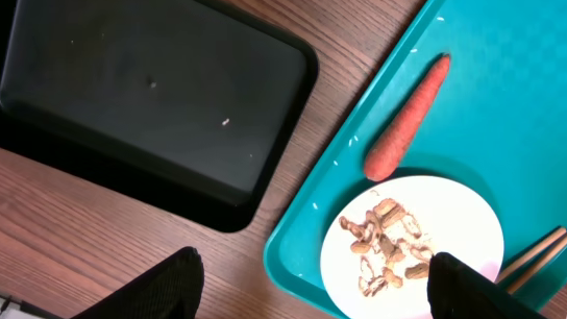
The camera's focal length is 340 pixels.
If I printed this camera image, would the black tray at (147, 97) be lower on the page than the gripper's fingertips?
No.
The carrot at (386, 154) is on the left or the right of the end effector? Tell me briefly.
Confirmed: right.
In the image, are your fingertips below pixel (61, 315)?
No.
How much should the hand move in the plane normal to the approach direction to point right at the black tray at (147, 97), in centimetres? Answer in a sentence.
Go 15.6 centimetres left and 2.5 centimetres down.
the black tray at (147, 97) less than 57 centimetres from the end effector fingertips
yes
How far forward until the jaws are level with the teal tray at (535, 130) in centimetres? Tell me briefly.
Looks like 23.2 centimetres.
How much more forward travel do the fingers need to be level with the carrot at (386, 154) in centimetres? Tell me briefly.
Still 20.0 centimetres.
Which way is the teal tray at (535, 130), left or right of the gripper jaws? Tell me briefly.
Confirmed: right.
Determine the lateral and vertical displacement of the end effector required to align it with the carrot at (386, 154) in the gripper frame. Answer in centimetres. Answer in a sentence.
Shift 6.3 centimetres right and 6.9 centimetres down.
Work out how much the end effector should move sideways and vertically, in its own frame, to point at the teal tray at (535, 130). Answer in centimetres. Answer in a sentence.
You'd move 21.4 centimetres right and 5.9 centimetres down.
